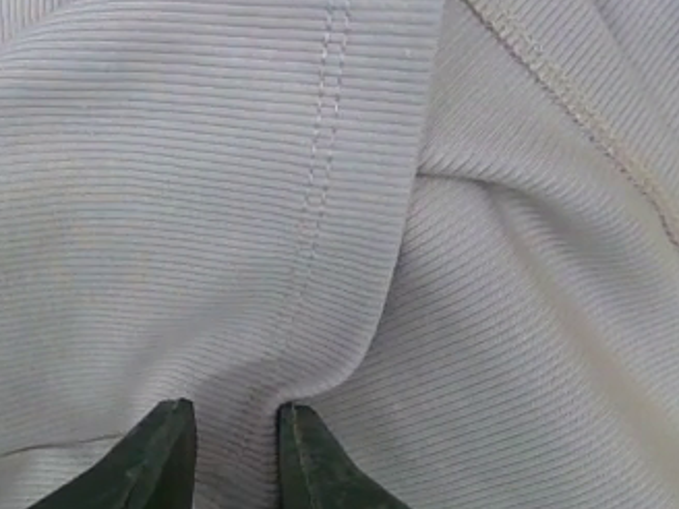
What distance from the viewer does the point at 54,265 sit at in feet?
0.469

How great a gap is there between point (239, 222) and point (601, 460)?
77 millimetres

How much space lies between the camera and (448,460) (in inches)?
5.80

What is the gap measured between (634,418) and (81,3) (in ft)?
0.404

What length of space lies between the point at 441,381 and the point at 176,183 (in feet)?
0.191

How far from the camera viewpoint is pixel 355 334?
0.142 meters

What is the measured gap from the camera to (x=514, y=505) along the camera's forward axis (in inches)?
5.81

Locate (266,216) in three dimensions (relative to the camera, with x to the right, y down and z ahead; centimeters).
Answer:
(-1.3, -0.6, 14.0)

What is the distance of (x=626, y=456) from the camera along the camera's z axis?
147 mm

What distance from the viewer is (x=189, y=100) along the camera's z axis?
0.455 feet

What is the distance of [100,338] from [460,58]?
0.082 metres

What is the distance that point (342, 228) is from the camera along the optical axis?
0.139 m

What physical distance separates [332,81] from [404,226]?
2.7 centimetres

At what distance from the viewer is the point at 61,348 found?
14.7 centimetres

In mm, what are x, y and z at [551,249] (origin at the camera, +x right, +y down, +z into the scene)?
(38, -1, 151)

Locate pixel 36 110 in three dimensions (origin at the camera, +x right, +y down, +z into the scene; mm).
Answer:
(-52, -25, 138)

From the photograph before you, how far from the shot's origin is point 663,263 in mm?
155

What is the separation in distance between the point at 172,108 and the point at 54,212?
0.028m
